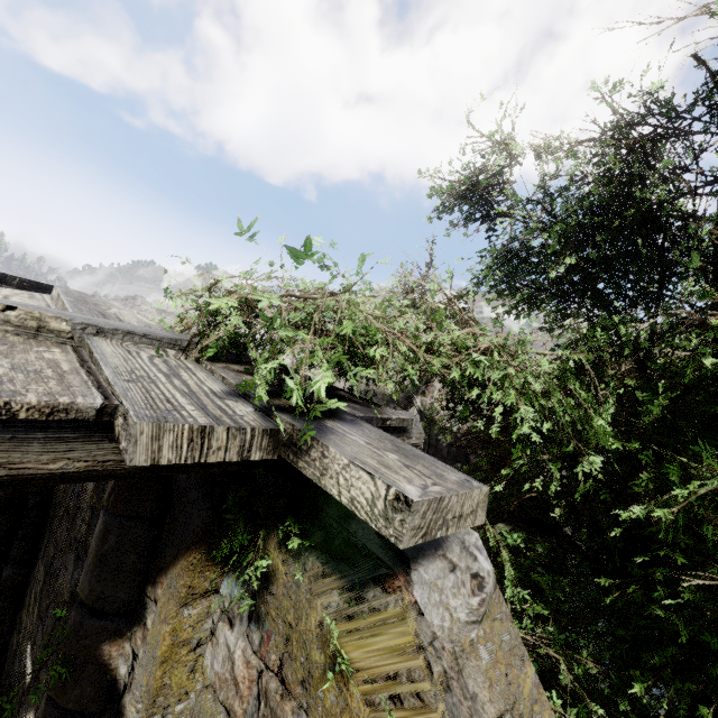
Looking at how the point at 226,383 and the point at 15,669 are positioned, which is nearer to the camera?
the point at 226,383

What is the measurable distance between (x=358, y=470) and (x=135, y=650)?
251cm

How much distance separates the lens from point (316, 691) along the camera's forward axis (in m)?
1.87

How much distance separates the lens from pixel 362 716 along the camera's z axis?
1696mm

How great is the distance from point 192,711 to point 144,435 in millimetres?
2467

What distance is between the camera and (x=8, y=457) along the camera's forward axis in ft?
3.69

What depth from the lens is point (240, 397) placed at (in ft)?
5.78

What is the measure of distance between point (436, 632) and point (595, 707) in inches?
57.4

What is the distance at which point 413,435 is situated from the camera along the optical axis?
2.63 m

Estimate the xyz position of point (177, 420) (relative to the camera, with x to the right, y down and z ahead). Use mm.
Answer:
(-619, 209, 1226)

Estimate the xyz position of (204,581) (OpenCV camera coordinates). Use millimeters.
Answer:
(-1006, 1453, 2342)

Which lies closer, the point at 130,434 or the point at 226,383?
the point at 130,434

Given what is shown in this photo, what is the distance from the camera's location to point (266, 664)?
7.21 ft

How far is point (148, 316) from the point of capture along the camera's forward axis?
5.31 m

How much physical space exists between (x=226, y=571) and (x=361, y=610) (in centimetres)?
107

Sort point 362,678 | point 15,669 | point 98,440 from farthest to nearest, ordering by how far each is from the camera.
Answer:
point 15,669, point 362,678, point 98,440

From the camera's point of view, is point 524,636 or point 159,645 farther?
point 524,636

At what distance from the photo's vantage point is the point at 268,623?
2.16 metres

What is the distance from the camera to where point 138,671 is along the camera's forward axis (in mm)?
2350

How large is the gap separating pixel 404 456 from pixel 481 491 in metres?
0.33

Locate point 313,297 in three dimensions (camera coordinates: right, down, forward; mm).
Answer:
(-275, -370, 2172)

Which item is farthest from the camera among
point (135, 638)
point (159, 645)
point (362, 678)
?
point (135, 638)

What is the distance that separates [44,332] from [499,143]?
527 cm
